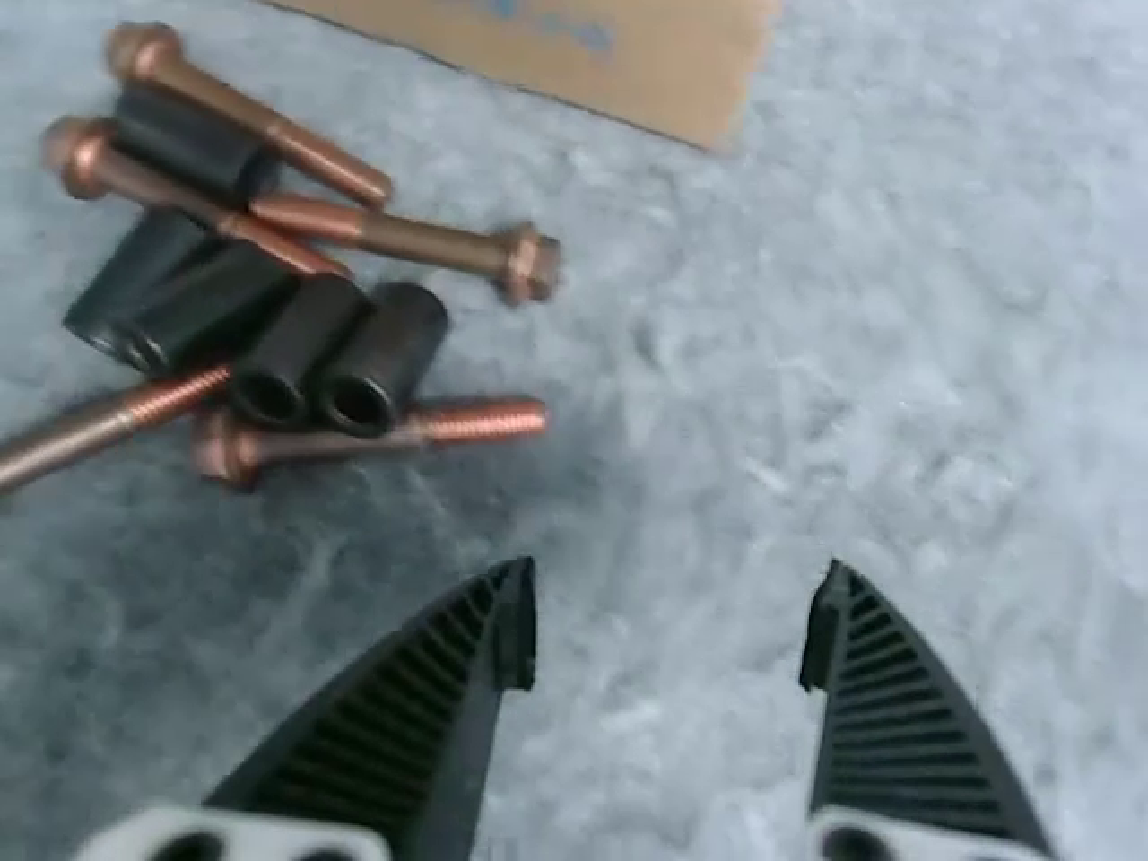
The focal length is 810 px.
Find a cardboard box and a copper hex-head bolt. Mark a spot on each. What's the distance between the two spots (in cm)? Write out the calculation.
Cardboard box: at (659, 63), depth ≈ 18.6 cm
Copper hex-head bolt: at (234, 449), depth ≈ 16.7 cm
Offset across the image ≈ 12.5 cm
Depth offset = 18.6 - 16.7 = 1.9 cm
Total distance = √(offset across the image² + depth offset²) = √(12.5² + 1.9²) = 12.6 cm
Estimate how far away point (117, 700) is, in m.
0.163
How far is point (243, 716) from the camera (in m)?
0.164
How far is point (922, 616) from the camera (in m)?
0.180
